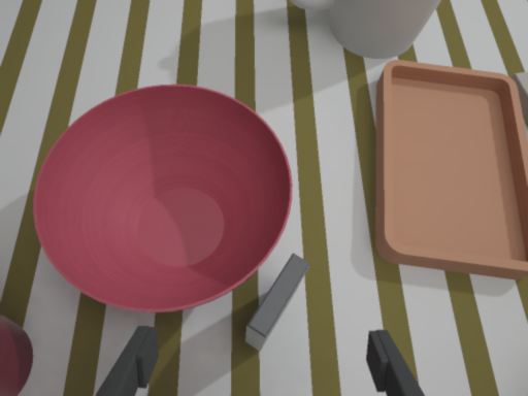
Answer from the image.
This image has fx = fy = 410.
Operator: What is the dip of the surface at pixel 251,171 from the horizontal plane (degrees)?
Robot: 56
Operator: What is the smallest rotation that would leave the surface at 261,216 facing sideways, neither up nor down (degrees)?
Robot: 35
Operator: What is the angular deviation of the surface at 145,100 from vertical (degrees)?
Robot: 14
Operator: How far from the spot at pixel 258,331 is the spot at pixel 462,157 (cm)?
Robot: 17.9
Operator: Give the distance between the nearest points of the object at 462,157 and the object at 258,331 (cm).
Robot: 5.3
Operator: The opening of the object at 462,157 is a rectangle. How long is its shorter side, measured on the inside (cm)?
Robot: 7.9
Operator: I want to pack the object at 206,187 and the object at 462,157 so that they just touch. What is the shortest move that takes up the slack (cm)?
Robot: 6.2
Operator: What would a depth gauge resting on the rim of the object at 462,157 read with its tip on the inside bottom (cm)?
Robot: 1.2
